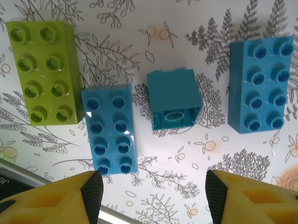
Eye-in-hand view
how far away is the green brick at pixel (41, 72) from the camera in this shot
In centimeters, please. 10.9 cm
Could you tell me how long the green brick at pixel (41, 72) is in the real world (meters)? 0.062 m
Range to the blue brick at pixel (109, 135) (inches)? 4.9 in
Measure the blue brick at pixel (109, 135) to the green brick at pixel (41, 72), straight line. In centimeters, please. 5.7 cm
